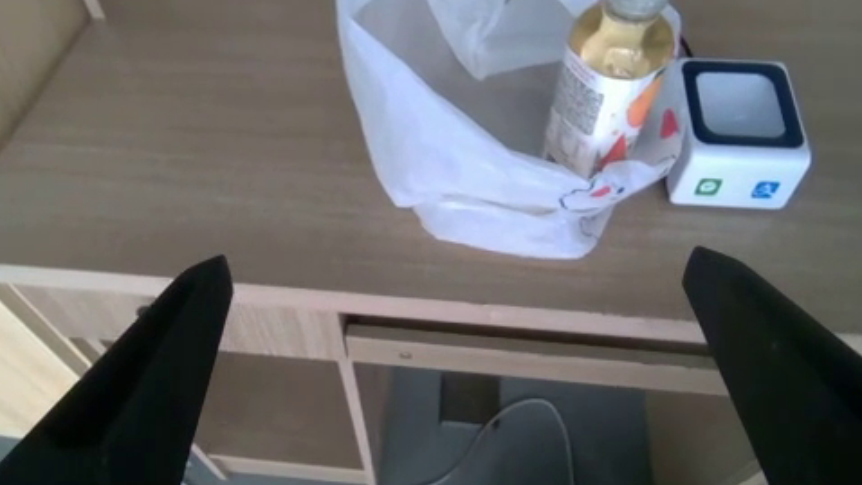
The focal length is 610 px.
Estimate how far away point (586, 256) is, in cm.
46.4
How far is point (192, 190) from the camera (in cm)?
50.2
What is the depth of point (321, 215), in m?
0.49
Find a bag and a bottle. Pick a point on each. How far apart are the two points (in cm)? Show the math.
Bag: at (455, 26), depth ≈ 54.3 cm
Bottle: at (623, 45), depth ≈ 38.5 cm
Difference in the image plane ≈ 12.5 cm
Depth difference = 54.3 - 38.5 = 15.8 cm
Total distance = √(difference in the image plane² + depth difference²) = √(12.5² + 15.8²) = 20.1 cm
